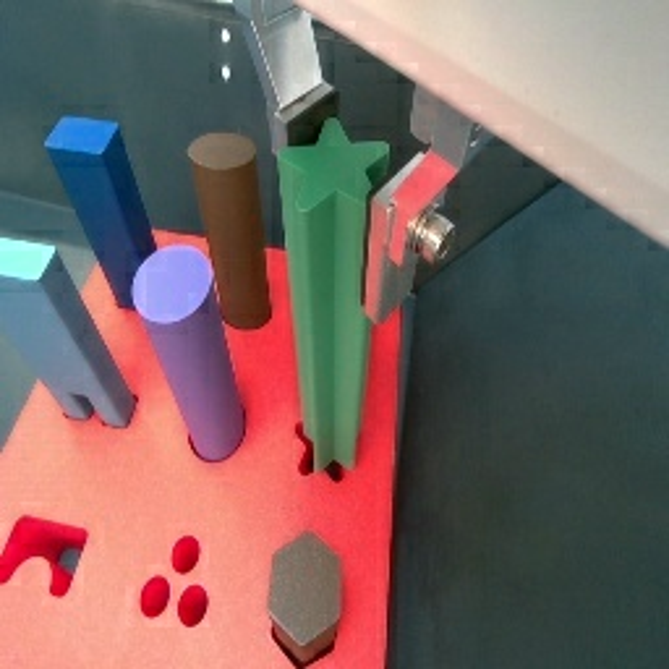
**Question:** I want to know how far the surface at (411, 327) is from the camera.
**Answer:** Around 0.345 meters.

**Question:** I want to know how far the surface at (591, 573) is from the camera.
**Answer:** Around 0.174 meters.

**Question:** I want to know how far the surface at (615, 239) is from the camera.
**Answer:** Around 0.233 meters.

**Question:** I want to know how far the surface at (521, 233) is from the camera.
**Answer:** Around 0.292 meters.

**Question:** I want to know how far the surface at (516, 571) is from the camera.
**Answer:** Around 0.197 meters.

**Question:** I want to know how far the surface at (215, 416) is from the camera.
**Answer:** Around 0.210 meters.

